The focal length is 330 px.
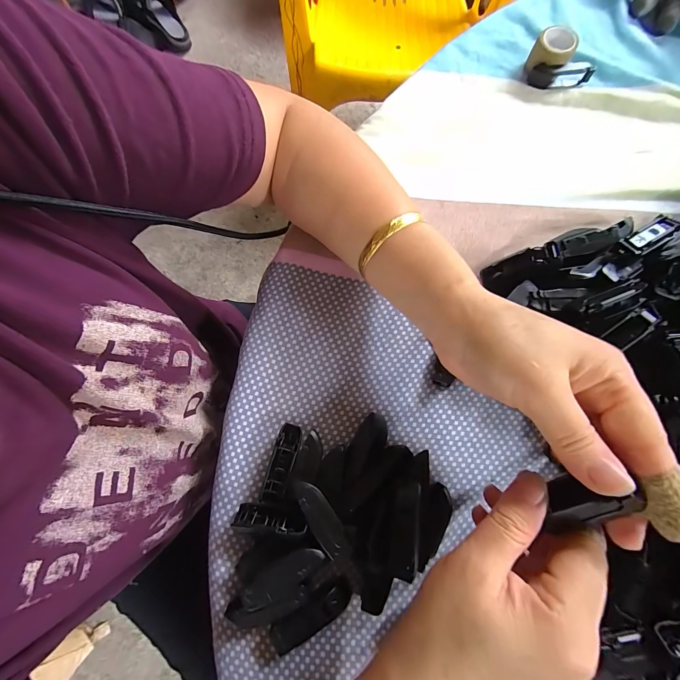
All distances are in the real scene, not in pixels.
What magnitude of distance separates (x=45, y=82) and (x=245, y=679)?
346 mm

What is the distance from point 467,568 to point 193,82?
298 mm

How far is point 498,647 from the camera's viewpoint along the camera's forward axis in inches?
5.24

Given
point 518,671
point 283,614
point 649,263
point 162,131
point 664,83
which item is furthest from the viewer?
point 664,83

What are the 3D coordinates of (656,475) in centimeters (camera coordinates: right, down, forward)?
(13.1, 5.6, 13.5)

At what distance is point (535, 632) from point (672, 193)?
0.351m

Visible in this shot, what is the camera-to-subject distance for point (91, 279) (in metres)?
0.176

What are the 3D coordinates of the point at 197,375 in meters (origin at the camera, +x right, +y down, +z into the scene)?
(-0.113, 0.028, 0.257)

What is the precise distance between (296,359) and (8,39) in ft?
0.684

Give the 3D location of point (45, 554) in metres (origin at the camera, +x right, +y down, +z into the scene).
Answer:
(-0.150, 0.109, 0.165)

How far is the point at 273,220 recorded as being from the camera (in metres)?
1.188

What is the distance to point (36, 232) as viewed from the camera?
152mm

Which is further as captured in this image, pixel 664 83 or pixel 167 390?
pixel 664 83

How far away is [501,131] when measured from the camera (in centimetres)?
30.4

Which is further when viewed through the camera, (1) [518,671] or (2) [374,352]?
(2) [374,352]

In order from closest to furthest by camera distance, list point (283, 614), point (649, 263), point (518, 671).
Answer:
point (518, 671) → point (283, 614) → point (649, 263)

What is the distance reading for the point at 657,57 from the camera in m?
0.316

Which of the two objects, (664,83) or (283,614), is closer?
(283,614)

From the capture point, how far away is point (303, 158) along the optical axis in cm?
22.3

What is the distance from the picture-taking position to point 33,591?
15.9 cm

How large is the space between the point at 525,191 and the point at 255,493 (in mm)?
333

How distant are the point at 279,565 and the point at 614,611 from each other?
0.206m

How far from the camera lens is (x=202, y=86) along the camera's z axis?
0.195 metres
